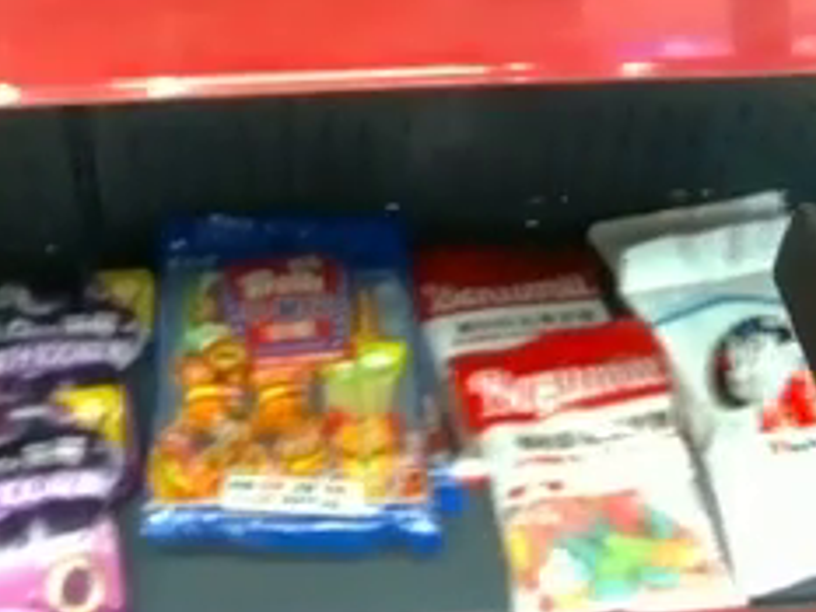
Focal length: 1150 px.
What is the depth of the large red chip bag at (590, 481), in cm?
63.7
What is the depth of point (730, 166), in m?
0.779
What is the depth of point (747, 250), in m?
0.708
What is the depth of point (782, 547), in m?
0.627
